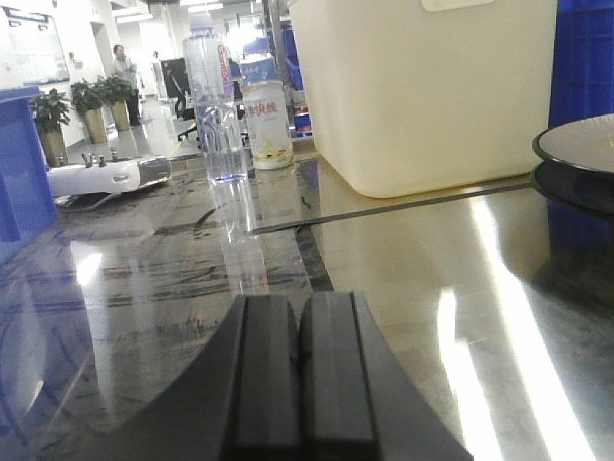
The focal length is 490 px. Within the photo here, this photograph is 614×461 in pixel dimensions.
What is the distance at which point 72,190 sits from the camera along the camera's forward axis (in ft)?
2.140

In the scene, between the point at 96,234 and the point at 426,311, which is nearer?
the point at 426,311

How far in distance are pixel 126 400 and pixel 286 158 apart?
0.519 metres

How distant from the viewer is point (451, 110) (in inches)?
19.99

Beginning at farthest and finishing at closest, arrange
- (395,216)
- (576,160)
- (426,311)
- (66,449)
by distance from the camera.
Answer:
(395,216) > (576,160) > (426,311) > (66,449)

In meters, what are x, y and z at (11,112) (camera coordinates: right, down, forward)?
(-0.326, -0.130, 0.540)

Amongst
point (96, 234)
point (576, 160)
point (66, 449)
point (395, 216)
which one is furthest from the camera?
point (96, 234)

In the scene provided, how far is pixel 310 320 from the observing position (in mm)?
102

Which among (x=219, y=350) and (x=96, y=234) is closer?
(x=219, y=350)

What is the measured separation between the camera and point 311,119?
0.746 m

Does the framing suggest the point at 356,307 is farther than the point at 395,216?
No

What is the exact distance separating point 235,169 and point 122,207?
0.547 ft

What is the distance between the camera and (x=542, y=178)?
36.4cm

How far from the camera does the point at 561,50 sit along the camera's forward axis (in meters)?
0.576

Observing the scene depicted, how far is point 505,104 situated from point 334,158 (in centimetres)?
21.6

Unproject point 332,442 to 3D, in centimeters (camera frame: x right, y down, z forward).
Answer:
(0.4, 3.0, 7.2)

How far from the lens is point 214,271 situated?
1.401 ft

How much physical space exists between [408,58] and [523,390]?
338 millimetres

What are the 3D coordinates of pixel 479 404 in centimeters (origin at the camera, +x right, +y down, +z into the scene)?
(8.2, 8.3, 24.4)

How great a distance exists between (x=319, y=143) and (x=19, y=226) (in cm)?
40.4

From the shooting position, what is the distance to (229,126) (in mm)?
698

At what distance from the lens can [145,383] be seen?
293 mm

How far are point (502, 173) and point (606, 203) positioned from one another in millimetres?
246
